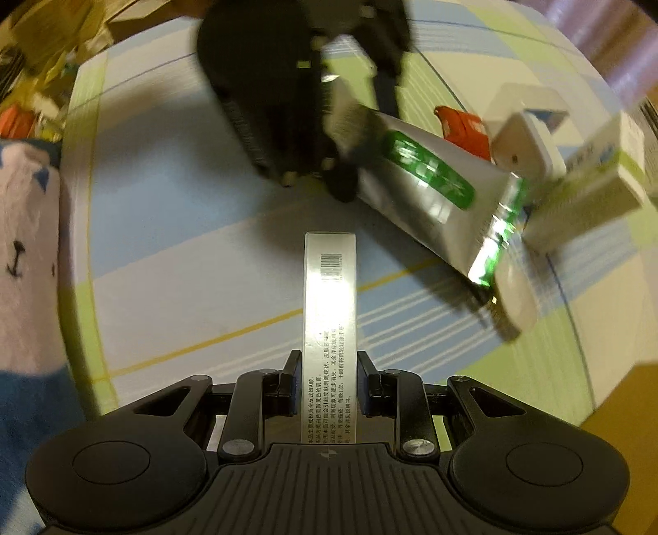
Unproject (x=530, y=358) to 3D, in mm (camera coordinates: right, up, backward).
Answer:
(143, -51, -177)

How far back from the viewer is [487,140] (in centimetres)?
19.7

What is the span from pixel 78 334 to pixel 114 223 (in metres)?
0.084

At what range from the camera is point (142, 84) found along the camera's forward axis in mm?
217

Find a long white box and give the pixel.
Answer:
(329, 296)

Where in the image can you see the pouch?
(428, 181)

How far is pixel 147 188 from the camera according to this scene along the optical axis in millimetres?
191

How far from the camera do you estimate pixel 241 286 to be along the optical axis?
0.587 feet

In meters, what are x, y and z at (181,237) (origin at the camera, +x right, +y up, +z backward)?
(-0.094, 0.031, -0.184)

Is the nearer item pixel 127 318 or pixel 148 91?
pixel 127 318

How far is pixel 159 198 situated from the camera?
189mm

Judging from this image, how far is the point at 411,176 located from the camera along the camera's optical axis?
159 mm

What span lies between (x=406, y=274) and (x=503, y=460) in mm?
146

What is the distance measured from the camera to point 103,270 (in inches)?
6.88

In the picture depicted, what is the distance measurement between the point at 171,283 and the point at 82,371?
9.5cm

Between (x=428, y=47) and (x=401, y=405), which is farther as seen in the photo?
(x=428, y=47)

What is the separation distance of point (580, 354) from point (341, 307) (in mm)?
210

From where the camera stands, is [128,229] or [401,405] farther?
[128,229]

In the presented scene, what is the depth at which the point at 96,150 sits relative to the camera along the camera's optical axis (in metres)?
0.198
